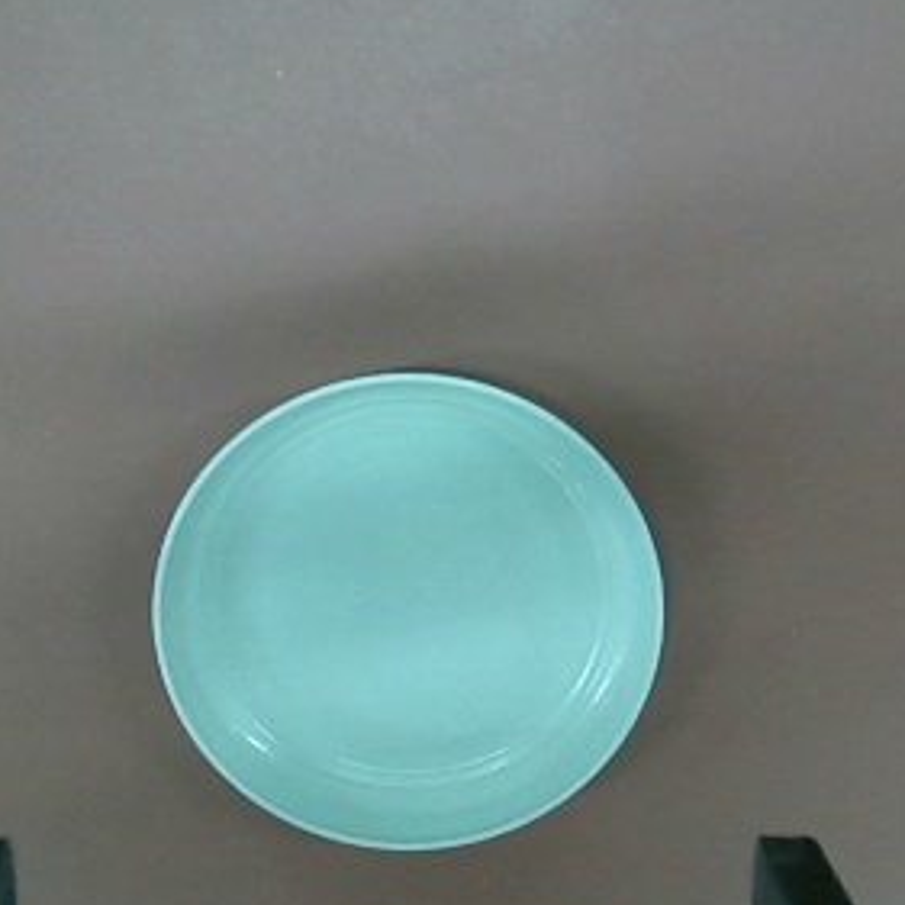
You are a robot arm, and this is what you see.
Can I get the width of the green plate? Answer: 198 mm
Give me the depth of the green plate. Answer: 507 mm
